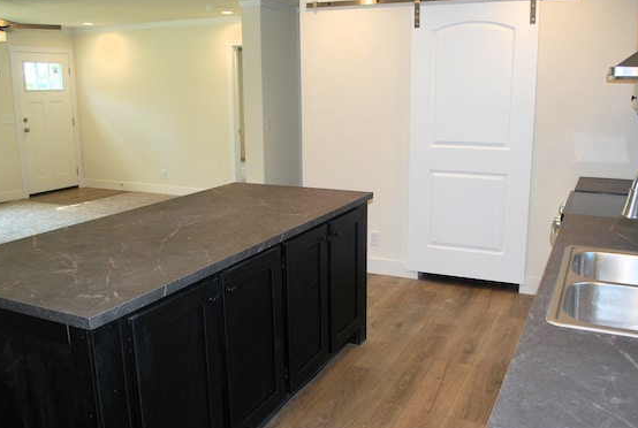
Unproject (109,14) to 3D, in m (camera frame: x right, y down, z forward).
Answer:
(-2.50, -2.39, 6.99)

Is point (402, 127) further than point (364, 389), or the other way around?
point (402, 127)

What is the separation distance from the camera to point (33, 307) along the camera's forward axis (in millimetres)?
1640

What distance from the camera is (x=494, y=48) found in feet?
13.0

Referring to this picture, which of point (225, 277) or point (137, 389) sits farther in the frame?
point (225, 277)

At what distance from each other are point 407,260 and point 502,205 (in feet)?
2.87

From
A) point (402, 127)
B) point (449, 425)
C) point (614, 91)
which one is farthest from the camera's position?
point (402, 127)

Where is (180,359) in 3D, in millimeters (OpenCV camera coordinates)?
(-463, 487, 1949)

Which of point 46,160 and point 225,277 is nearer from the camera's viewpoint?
point 225,277

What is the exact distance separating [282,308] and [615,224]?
1460 millimetres

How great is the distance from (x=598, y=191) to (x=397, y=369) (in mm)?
1564

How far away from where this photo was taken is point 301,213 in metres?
2.78

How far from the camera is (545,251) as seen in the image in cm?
414

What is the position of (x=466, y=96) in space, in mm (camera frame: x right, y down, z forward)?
(1057, -843, 4105)

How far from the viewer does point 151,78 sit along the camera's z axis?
8226mm

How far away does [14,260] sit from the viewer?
2.06 metres

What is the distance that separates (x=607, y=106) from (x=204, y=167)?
550 centimetres

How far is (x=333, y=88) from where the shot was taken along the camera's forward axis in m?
4.59

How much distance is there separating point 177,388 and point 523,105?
3.06m

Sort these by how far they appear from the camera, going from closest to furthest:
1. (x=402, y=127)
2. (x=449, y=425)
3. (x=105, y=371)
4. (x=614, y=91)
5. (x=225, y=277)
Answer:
(x=105, y=371), (x=225, y=277), (x=449, y=425), (x=614, y=91), (x=402, y=127)

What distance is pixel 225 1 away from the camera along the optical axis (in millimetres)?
5920

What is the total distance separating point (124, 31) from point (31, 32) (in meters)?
1.24

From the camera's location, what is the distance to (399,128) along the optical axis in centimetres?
442
